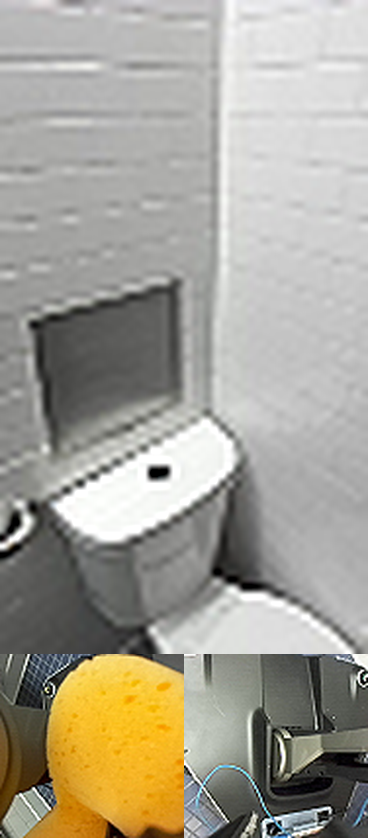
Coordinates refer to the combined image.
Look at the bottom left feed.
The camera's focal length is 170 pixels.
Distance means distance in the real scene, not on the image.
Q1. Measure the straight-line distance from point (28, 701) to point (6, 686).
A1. 16.1 cm.

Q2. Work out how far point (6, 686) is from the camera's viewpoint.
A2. 112.7 cm.

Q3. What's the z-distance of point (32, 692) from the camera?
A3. 112.4 cm.

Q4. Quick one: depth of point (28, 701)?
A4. 115.9 cm.

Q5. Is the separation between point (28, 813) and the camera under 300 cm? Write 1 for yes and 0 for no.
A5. 1

